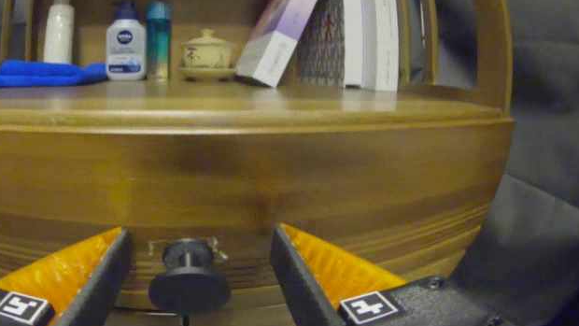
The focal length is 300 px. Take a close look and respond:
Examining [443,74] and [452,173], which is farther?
[443,74]

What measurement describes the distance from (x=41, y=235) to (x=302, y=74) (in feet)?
1.479

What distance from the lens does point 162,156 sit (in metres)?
0.125

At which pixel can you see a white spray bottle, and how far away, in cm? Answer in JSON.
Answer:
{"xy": [59, 22], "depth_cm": 29.3}

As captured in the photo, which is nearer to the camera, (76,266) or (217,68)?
(76,266)

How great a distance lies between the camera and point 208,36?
1.252ft

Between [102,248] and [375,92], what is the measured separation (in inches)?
11.98

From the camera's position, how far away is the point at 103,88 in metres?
0.242

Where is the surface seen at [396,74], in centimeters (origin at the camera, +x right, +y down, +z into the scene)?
(14.3, -11.9, 35.1)

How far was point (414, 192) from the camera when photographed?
0.620ft

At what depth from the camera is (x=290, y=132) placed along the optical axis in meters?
0.141

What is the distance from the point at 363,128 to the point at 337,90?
0.577 feet

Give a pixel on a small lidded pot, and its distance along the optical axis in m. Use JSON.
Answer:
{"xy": [206, 49], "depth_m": 0.360}

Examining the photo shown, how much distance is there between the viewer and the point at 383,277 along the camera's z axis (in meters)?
0.106

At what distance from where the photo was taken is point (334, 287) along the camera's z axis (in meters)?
0.102

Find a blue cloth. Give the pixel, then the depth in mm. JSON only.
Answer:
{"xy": [44, 74], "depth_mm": 241}

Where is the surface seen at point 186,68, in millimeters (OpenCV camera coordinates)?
(-137, -146, 371)

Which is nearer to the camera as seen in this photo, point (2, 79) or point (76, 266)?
point (76, 266)

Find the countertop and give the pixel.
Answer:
(177, 104)

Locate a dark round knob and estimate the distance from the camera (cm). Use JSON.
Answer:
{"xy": [189, 280], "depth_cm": 11.3}

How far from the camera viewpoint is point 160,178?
129 mm

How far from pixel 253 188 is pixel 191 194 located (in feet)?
0.098
